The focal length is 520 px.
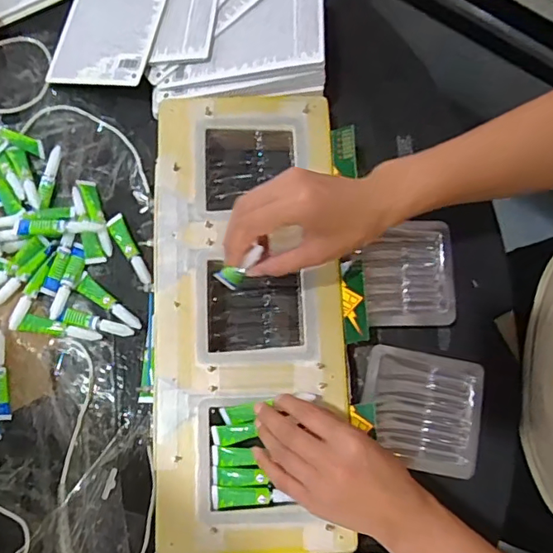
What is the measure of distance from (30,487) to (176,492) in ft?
0.465

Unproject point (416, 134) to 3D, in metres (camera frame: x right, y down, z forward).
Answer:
(0.145, -0.146, 0.569)

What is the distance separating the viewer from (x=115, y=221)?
52.0 cm

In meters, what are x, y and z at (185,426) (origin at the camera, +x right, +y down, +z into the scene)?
(-0.079, 0.131, 0.431)

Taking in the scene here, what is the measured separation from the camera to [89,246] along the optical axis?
50.9 centimetres

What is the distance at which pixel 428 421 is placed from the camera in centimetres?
46.7

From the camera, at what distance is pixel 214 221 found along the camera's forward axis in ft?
1.611

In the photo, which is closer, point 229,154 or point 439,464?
point 439,464

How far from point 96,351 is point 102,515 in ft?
0.492

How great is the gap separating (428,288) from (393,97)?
0.210m

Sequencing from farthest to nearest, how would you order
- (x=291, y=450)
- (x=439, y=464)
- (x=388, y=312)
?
(x=388, y=312) → (x=439, y=464) → (x=291, y=450)

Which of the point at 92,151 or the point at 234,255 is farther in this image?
the point at 92,151

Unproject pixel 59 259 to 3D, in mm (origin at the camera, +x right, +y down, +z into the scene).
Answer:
(-211, -16, 494)

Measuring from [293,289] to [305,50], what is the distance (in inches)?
9.05

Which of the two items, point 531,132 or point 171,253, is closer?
point 531,132

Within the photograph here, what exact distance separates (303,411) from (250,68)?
0.341 metres

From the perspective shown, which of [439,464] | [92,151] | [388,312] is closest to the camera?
[439,464]

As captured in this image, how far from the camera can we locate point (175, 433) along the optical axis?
0.430 m

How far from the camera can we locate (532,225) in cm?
63.9

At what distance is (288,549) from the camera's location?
16.00 inches

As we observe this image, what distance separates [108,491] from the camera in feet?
1.455

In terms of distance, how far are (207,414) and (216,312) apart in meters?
0.094

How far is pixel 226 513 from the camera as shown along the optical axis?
0.412 metres
